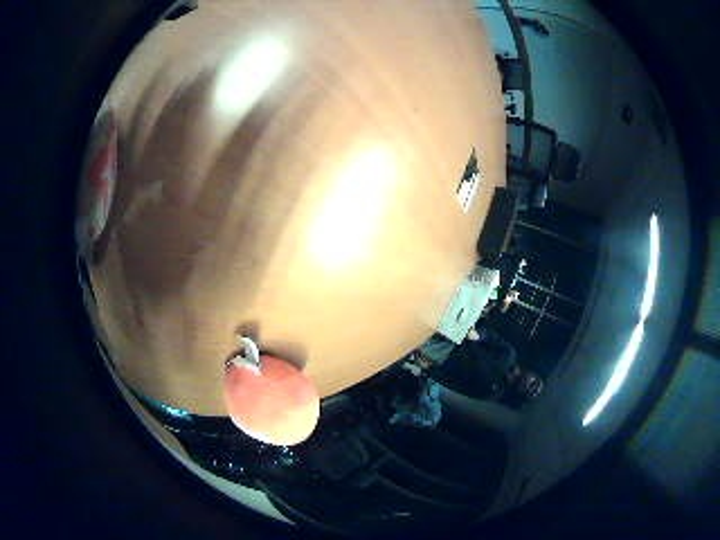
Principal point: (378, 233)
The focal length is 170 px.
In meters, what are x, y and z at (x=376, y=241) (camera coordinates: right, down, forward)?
(-0.004, 0.020, 0.249)

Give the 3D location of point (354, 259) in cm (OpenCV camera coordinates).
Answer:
(-3.5, 4.3, 22.6)

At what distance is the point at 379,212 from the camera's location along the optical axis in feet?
0.762

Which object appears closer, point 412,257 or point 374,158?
point 374,158

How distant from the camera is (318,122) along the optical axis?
13.4cm

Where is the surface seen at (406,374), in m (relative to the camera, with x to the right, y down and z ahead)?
(0.304, 1.678, 1.523)

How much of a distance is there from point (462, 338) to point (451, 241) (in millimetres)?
673

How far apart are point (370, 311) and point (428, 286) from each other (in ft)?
0.851

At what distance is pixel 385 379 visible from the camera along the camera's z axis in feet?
4.475

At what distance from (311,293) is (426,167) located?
26.6 cm

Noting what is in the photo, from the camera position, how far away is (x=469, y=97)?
328mm

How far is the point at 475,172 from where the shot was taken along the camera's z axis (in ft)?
1.599

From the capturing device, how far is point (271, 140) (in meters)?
0.112

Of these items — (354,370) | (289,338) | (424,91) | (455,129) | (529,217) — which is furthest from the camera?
(529,217)

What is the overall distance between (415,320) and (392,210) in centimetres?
45.0

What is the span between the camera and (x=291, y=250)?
15.8cm

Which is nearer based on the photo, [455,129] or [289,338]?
[289,338]

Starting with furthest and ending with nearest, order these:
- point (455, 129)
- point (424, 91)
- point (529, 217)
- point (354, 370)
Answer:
1. point (529, 217)
2. point (354, 370)
3. point (455, 129)
4. point (424, 91)

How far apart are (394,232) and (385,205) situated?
5.7cm

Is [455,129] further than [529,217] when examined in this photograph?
No

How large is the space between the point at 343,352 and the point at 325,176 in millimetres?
324

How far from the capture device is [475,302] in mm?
779

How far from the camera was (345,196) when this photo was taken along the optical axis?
0.185 metres
